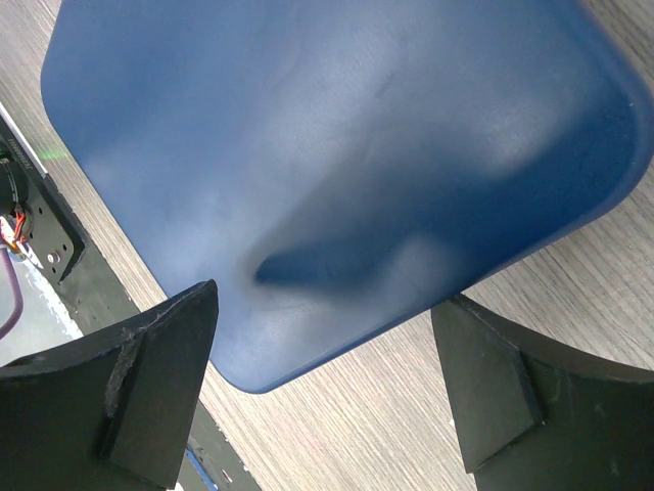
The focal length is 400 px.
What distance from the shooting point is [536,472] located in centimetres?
7.6

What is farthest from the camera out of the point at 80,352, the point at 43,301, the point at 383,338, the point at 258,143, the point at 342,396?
the point at 43,301

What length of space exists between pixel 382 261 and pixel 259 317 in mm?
60

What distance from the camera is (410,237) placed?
0.380 feet

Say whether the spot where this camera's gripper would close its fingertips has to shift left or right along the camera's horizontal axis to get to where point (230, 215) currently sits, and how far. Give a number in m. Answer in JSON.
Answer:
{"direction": "left", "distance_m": 0.034}

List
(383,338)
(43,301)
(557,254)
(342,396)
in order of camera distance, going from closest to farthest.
1. (557,254)
2. (383,338)
3. (342,396)
4. (43,301)

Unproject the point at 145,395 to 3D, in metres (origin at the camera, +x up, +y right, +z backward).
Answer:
(-0.035, -0.043, -0.093)

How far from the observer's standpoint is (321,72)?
115mm

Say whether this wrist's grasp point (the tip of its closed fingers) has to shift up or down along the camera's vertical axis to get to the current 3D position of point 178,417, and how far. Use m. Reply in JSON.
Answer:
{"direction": "down", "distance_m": 0.031}

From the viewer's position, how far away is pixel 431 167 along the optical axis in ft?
0.35

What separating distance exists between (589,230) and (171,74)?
0.544 feet

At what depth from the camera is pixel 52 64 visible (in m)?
0.17

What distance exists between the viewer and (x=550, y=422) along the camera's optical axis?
0.07 m

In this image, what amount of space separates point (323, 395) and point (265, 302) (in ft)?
0.40

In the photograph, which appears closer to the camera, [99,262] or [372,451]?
[372,451]

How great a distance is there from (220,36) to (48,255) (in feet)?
1.08

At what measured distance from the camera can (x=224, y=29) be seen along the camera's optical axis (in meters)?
0.13

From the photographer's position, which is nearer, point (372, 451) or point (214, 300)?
point (214, 300)

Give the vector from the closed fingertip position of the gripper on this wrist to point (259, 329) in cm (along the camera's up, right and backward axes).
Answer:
(-1.6, -2.5, -0.9)

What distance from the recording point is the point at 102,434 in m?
0.08

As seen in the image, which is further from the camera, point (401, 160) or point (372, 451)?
point (372, 451)

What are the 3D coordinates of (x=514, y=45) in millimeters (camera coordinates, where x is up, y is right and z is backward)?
(45, 42, -90)

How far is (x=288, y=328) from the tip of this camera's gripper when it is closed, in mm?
18

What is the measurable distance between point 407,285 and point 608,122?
64 millimetres

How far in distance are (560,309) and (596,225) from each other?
0.04m

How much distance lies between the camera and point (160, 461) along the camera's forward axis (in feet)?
0.34

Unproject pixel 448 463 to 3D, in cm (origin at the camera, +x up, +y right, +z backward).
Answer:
(-11.8, 6.5, -21.4)
